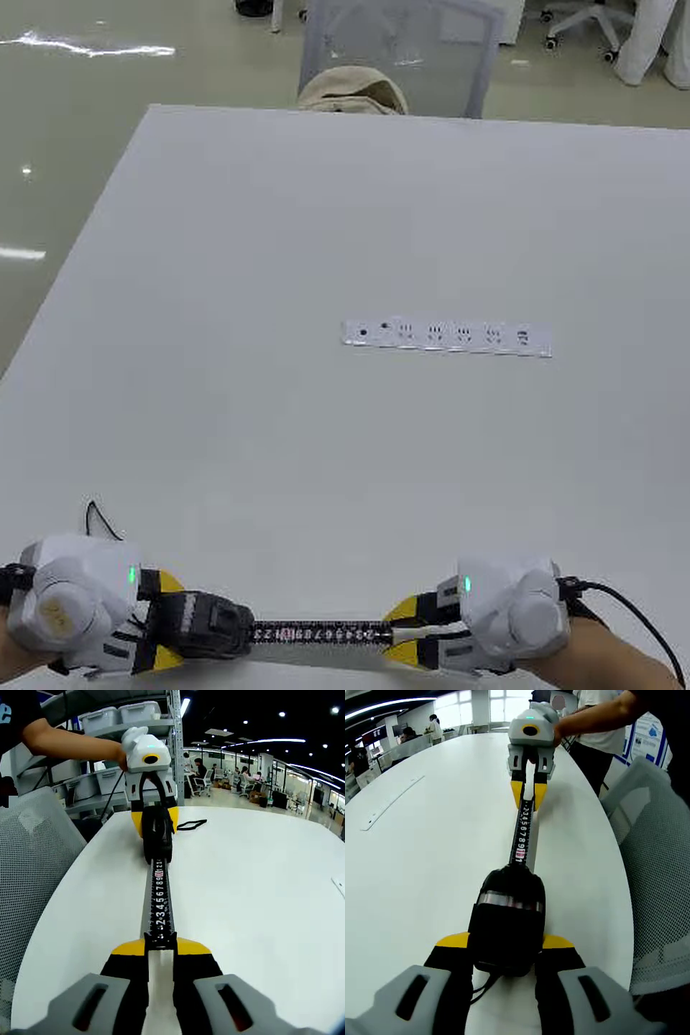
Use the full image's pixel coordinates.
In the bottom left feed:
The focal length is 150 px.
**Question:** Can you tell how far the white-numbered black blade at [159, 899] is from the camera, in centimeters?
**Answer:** 15.6

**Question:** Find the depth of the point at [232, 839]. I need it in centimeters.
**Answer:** 33.1

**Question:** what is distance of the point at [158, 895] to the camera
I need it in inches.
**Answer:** 6.3

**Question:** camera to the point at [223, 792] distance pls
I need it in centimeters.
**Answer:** 478.2

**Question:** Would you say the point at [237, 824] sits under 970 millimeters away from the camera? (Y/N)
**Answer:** Y

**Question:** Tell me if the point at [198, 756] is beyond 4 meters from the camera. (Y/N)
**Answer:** Y

